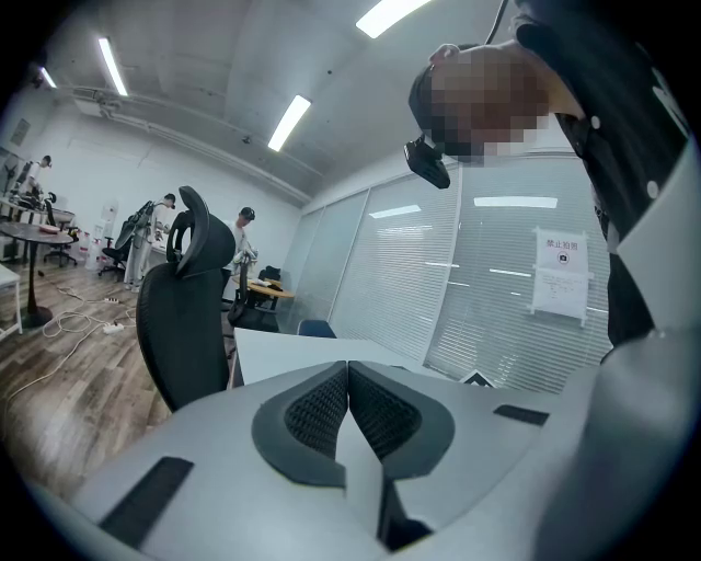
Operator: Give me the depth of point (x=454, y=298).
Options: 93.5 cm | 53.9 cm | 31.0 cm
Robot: 93.5 cm
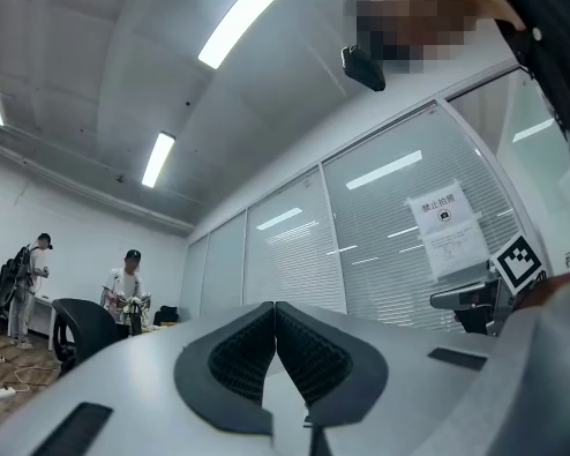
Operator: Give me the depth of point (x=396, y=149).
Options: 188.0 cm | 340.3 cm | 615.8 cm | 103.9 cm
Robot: 103.9 cm
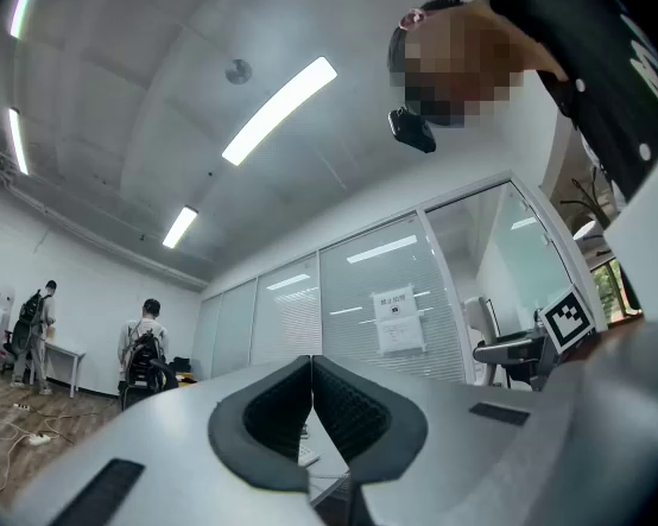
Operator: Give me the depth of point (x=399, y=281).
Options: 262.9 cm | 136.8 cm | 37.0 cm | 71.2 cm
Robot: 136.8 cm
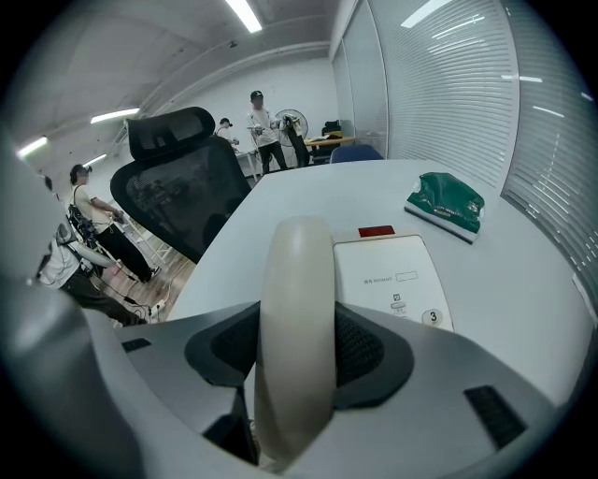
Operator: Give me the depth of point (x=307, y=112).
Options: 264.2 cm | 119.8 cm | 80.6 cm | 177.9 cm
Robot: 264.2 cm
